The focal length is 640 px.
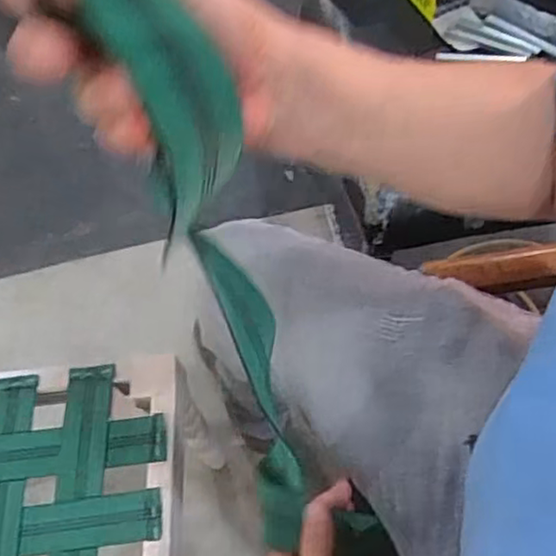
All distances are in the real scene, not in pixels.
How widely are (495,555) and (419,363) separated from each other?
166 millimetres

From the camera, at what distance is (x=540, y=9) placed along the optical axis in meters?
0.817

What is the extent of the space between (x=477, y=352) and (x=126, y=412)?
1.309 feet

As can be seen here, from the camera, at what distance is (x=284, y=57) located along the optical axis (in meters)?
0.320

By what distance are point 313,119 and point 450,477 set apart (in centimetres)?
29.5

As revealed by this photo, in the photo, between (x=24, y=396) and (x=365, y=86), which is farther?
(x=24, y=396)

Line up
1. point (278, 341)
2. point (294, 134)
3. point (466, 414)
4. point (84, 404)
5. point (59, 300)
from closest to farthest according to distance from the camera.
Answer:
point (294, 134)
point (466, 414)
point (278, 341)
point (84, 404)
point (59, 300)

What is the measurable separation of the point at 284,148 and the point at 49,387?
438 millimetres

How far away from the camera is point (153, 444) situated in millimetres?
634

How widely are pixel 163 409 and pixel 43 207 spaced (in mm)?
819

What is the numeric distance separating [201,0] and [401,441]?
363 millimetres

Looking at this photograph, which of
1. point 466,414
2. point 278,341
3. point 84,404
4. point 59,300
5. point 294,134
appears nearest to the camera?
point 294,134

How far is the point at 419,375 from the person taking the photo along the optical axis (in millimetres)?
501

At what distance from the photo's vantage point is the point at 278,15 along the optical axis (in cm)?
32.4

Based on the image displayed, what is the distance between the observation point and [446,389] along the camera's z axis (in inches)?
19.30

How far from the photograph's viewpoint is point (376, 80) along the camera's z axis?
0.357m

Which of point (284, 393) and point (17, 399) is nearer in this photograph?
point (284, 393)

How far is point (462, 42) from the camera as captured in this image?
2.644 feet

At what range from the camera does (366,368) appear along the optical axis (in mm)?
536

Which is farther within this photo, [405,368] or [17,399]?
[17,399]

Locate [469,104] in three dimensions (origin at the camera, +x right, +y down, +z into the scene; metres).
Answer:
(0.118, -0.106, 0.385)

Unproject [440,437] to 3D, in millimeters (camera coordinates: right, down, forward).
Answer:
(125, 122, 487)

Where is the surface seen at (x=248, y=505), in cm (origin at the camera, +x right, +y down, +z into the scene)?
(-4.4, 35.9, 102.0)
